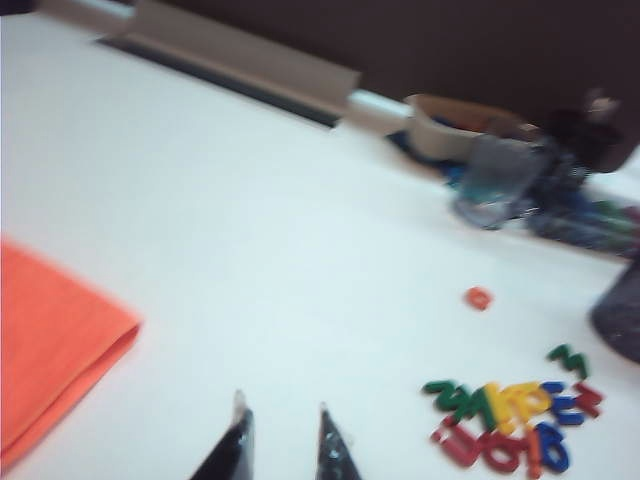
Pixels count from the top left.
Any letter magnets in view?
Yes
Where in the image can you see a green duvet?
I can't find the green duvet in this picture.
